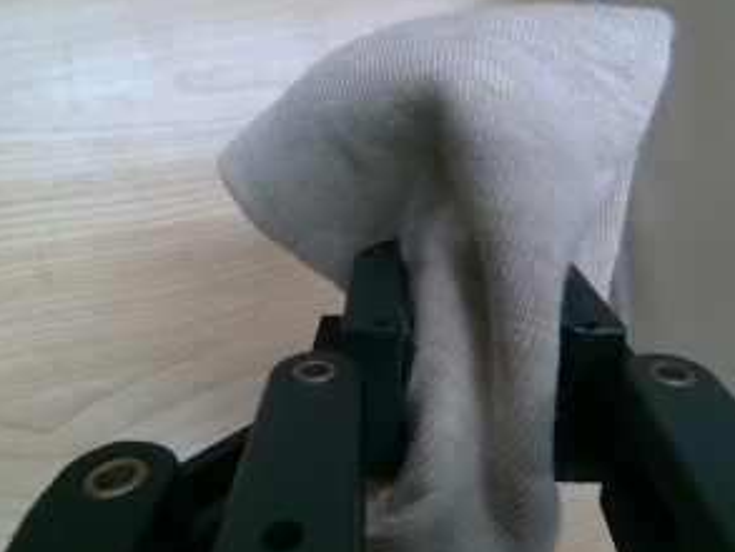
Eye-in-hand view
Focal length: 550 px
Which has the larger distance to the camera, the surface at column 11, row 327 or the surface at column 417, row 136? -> surface at column 11, row 327
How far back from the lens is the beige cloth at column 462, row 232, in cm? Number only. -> 8.9
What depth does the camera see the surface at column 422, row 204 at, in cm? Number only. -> 9.8
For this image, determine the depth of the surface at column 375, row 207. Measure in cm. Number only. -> 10.8
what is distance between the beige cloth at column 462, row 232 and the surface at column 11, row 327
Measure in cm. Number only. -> 17.0
